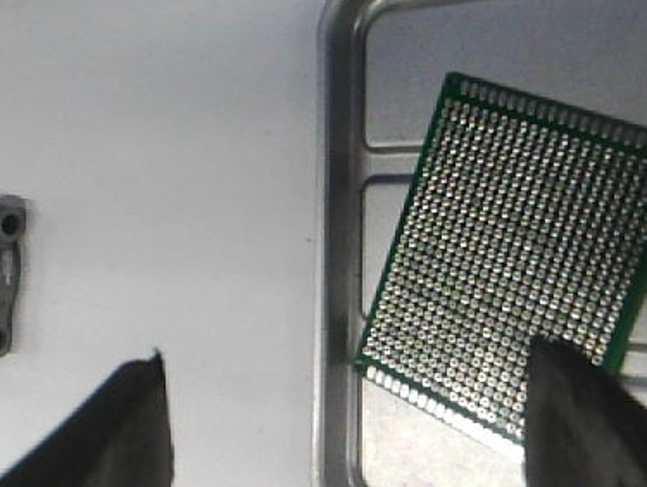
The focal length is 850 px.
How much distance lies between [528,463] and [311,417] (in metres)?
0.125

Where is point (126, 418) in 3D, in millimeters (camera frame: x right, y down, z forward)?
(-22, 19, 97)

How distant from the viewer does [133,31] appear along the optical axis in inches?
10.71

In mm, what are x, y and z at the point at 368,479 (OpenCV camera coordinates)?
(11, 60, 222)

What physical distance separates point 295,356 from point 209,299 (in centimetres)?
3.5

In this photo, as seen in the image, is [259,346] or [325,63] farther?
[259,346]

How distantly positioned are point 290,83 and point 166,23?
5.4 cm

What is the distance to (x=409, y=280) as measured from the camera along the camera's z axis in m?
0.213

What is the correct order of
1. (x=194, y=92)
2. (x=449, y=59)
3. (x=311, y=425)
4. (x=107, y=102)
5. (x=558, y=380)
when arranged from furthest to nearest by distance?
(x=107, y=102)
(x=194, y=92)
(x=311, y=425)
(x=449, y=59)
(x=558, y=380)

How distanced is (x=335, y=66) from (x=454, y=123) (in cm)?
3.7

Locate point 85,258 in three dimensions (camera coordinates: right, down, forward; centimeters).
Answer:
(-7.9, 0.5, 28.4)

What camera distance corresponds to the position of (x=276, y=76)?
0.788ft

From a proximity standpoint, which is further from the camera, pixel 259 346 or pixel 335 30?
pixel 259 346

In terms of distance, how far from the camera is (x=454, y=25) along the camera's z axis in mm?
207

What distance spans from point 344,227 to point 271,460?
0.230 feet

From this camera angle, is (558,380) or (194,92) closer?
(558,380)

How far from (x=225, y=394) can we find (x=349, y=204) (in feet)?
0.231

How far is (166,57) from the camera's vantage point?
26.4cm

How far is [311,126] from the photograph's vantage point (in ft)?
0.768

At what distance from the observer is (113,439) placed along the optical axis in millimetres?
93

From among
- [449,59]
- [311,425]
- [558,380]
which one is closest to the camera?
[558,380]

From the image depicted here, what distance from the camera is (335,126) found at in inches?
8.71

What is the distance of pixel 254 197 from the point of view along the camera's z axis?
0.245 meters
